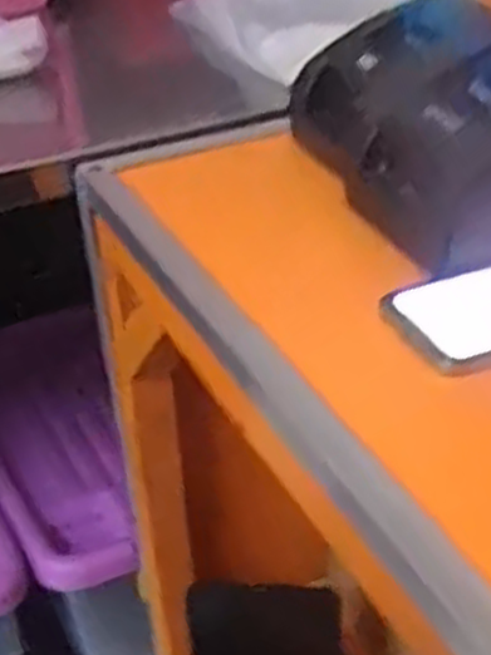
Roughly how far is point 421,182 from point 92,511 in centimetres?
63.2

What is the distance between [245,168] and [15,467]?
0.621 metres

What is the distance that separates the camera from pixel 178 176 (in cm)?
77.9

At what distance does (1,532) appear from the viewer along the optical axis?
1.042 m

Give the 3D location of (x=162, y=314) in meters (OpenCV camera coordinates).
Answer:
(-0.062, -0.008, 0.714)

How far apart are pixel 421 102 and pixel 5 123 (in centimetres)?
45.1

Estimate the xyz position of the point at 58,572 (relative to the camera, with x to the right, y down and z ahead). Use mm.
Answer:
(-206, 269, 1012)

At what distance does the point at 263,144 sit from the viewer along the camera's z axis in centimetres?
78.2

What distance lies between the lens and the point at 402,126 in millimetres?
633

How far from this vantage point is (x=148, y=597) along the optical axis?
3.353ft

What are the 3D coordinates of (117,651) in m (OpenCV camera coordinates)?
(-0.147, 0.370, 1.040)

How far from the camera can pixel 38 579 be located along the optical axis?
3.317 ft

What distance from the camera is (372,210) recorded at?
2.147 ft

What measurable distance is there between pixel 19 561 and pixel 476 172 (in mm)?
680

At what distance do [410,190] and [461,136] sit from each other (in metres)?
0.047

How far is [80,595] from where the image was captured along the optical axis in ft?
3.371

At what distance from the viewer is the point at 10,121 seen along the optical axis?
92.8 cm
